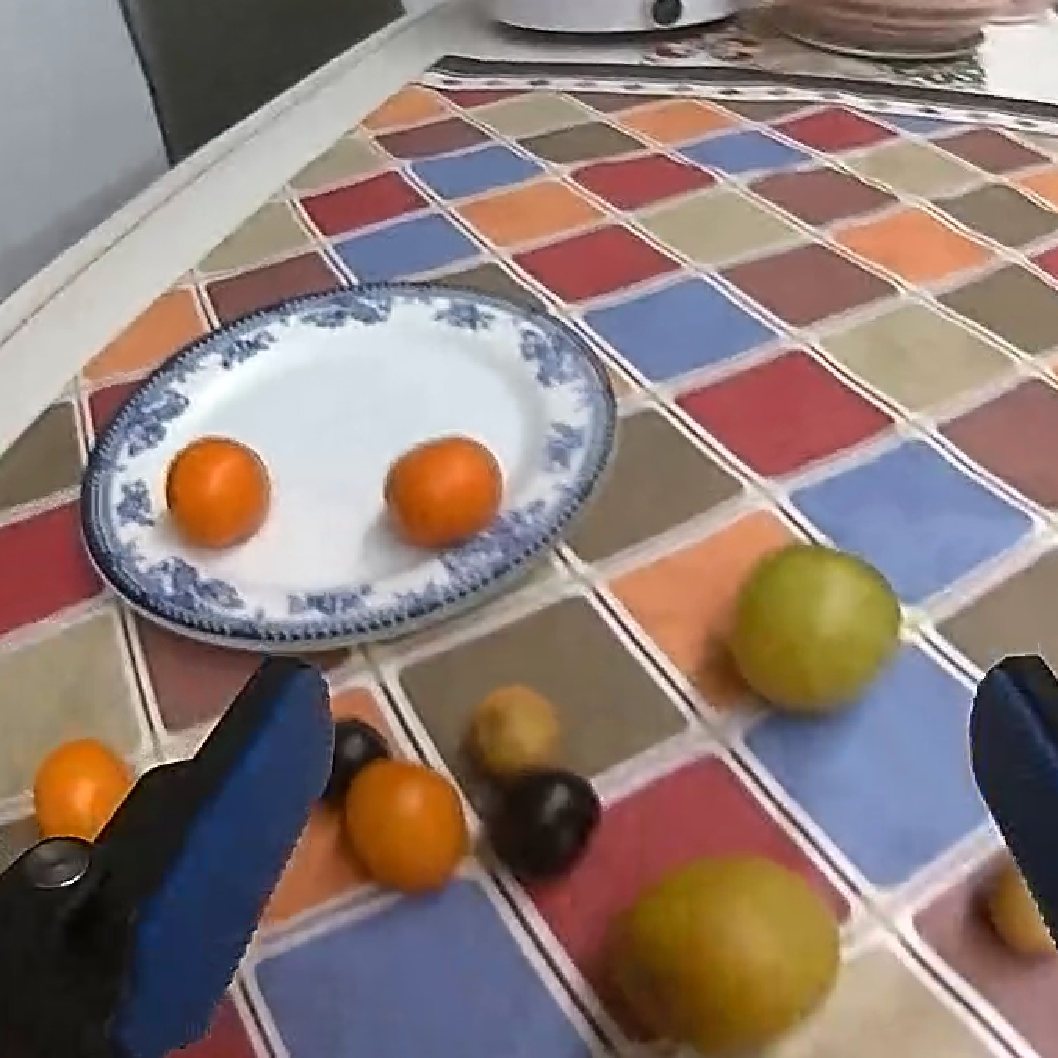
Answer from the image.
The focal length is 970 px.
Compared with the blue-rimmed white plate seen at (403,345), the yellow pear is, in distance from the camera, closer.
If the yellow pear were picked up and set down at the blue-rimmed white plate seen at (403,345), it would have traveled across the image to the left.
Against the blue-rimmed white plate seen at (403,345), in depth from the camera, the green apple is closer.
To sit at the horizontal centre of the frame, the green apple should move left.
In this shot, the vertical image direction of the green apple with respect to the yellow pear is up.
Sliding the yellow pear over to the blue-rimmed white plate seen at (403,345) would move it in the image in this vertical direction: up.
